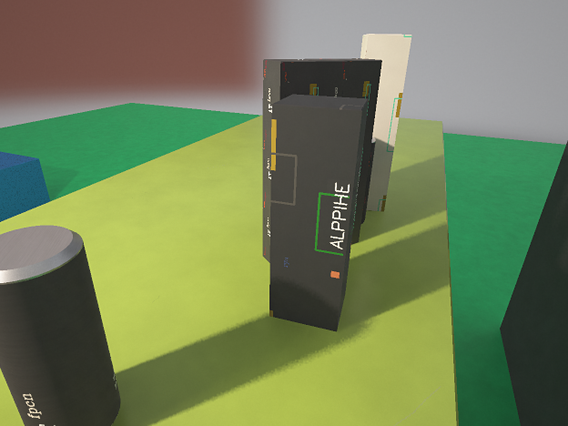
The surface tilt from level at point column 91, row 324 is 90°.
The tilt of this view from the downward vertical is 64°.
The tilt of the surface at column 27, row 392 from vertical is 0°.
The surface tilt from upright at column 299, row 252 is 0°.
